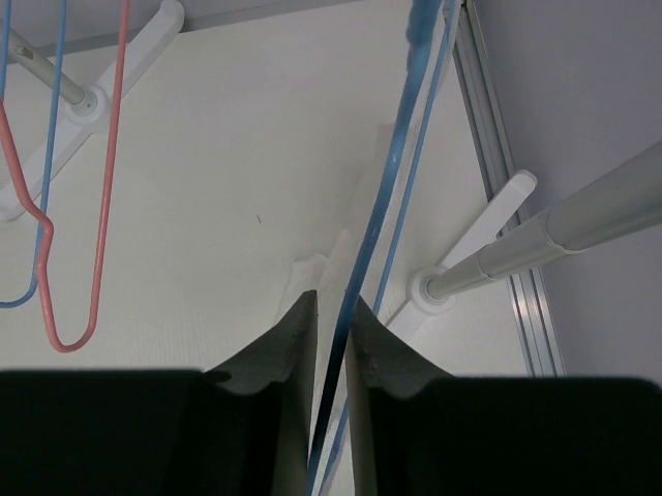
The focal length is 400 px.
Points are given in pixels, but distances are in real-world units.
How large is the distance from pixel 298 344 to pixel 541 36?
49.9 centimetres

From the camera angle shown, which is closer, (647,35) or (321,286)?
(647,35)

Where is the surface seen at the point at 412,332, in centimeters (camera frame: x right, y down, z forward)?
(9.5, 9.4, 48.0)

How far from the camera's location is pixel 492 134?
543 millimetres

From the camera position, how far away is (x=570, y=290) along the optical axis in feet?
1.530

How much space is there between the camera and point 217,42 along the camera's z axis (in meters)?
0.566

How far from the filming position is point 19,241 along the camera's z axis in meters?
0.531

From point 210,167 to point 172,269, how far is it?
0.143m

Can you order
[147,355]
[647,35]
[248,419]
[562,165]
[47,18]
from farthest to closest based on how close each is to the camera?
[47,18]
[147,355]
[562,165]
[647,35]
[248,419]

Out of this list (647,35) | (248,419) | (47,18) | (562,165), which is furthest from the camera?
(47,18)

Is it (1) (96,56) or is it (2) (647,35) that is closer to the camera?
(2) (647,35)

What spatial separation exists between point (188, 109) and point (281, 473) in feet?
1.870

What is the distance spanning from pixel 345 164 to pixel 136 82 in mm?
319

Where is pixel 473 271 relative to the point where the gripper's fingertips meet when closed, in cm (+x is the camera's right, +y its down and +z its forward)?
(9.5, -0.6, 11.7)

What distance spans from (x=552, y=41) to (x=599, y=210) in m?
0.396

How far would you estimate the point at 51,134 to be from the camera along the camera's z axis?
0.527 meters

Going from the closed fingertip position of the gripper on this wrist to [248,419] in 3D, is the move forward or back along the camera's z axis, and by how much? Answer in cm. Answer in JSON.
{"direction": "back", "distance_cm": 10.3}

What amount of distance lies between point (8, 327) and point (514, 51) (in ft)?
2.412

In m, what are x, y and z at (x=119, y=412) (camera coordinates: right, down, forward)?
(-0.017, 0.013, 0.032)

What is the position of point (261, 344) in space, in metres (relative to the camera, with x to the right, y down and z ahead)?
(-0.017, 0.021, 0.094)

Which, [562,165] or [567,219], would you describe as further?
[562,165]

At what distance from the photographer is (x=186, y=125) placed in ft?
1.799

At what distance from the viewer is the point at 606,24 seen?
349mm

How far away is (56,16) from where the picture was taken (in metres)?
0.545

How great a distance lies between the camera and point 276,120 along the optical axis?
0.544m

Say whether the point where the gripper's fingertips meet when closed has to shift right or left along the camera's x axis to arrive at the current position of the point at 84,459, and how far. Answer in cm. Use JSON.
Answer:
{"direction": "left", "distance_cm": 1.7}

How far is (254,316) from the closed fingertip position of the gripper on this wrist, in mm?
372
